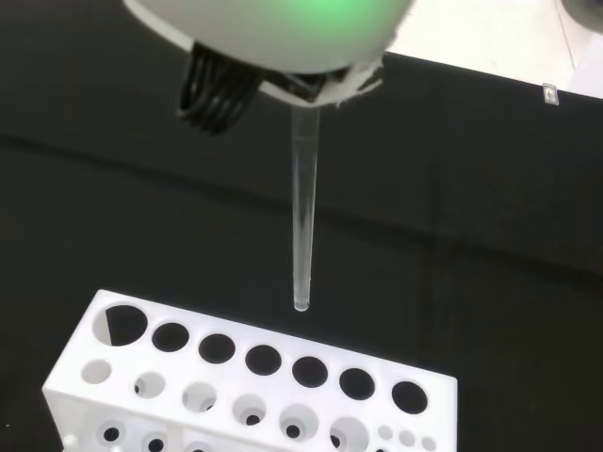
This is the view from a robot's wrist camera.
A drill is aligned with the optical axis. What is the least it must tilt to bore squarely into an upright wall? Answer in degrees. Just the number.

46

